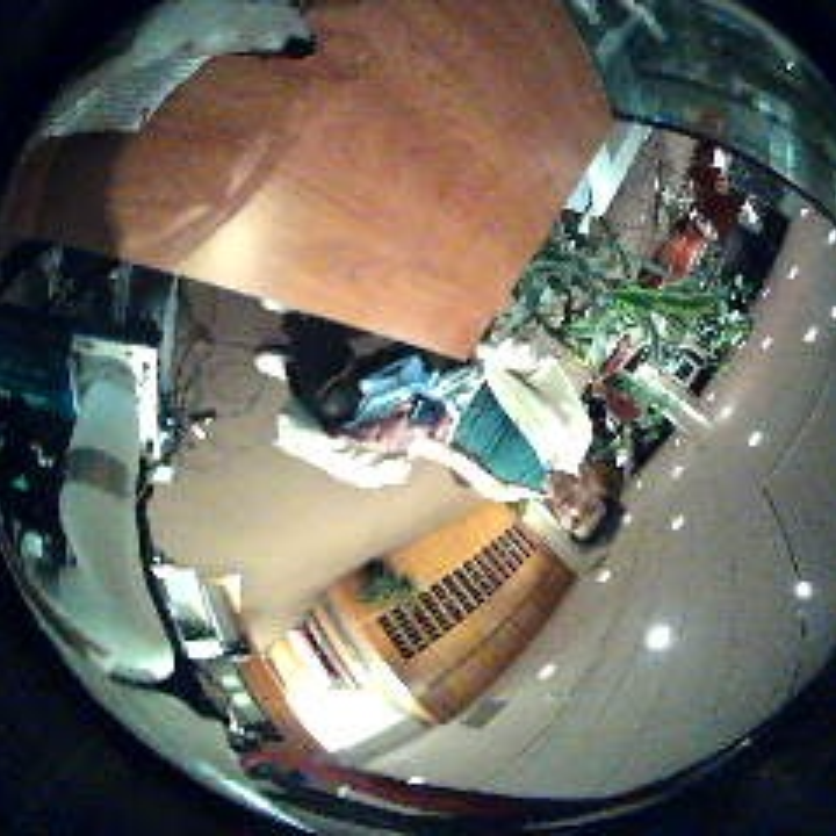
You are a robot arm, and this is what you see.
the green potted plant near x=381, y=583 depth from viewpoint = 317 centimetres
